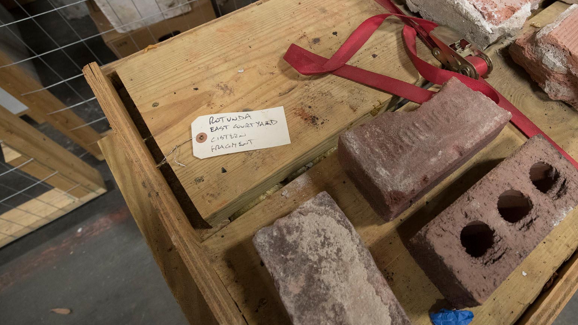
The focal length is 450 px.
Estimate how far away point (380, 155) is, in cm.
47.3
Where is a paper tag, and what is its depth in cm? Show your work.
Location: (239, 132)
Endpoints: (192, 139), (286, 125)
Apparent size = sqrt((286 - 192)**2 + (139 - 125)**2) = 95 px
Real size ~ 11.2 cm
Depth = focal length * real size / apparent size = 450 * 11.2 / 95 = 53.1 cm
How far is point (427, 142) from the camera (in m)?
0.48
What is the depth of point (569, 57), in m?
0.55
